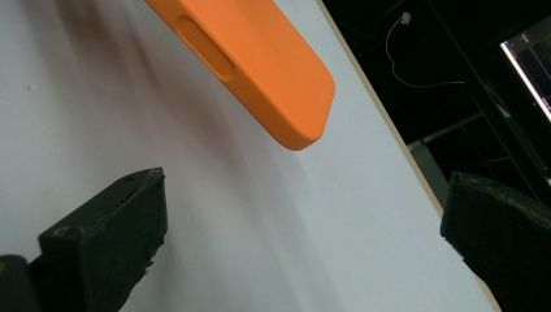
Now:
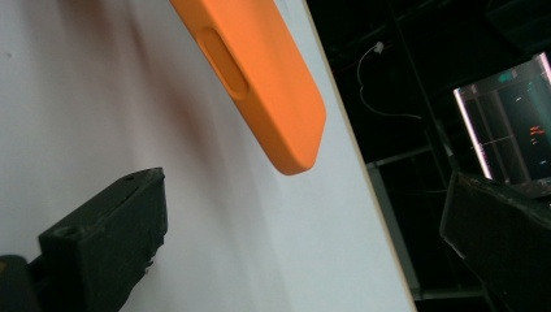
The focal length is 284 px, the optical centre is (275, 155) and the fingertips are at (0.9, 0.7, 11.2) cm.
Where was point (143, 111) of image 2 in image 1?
[155, 118]
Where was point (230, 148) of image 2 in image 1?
[248, 141]
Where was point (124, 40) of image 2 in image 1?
[131, 59]
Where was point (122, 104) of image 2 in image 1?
[136, 115]
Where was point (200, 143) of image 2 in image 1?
[216, 140]
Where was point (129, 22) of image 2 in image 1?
[134, 42]
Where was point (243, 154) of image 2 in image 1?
[263, 145]
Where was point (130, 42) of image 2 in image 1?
[137, 59]
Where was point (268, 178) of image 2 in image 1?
[293, 166]
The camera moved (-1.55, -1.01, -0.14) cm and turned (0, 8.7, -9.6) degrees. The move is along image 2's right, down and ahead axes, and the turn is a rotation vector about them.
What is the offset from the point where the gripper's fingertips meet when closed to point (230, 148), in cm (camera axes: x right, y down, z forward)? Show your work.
Match in image 1: (248, 141)
Lens distortion: small
With the camera's turn undone = (248, 141) rotated by (0, -8.7, 9.6) degrees = (207, 133)
Parallax in x = 207 - 230 = -23 px
Pixels from centre = 207 - 275 = -68 px
Depth = (focal length × move right - pixels from centre × move ahead) / parallax = (284 × (-1.55) - (-68) × (-0.14)) / (-23) = (-440.2 - 9.52) / (-23) = -449.72 / (-23) = 19.6 cm
Right of the camera = (x - centre x) × depth / focal length = (230 - 275) × 19.6 / 284 = -3.1 cm
Down from the camera = (y - centre y) × depth / focal length = (148 - 155) × 19.6 / 284 = -0.5 cm
Offset = (right, down, depth) - fingertips = (-3.1, -0.5, 19.6) - (0.9, 0.7, 11.2) = (-4.0, -1.2, 8.4) cm
Between the fingers? no
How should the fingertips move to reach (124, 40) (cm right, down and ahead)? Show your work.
Match in image 1: (131, 59)
Lens distortion: small
With the camera's turn undone = (131, 59) rotated by (0, -8.7, 9.6) degrees = (93, 22)
Parallax in x = 93 - 124 = -31 px
Pixels from centre = 93 - 275 = -182 px
Depth = (focal length × move right - pixels from centre × move ahead) / parallax = (284 × (-1.55) - (-182) × (-0.14)) / (-31) = (-440.2 - 25.48) / (-31) = -465.68 / (-31) = 15.0 cm
Right of the camera ≈ -8.1 cm
Down from the camera ≈ -6.2 cm
Offset = (right, down, depth) - fingertips = (-8.1, -6.2, 15.0) - (0.9, 0.7, 11.2) = (-9.0, -6.9, 3.8) cm
Between the fingers? no
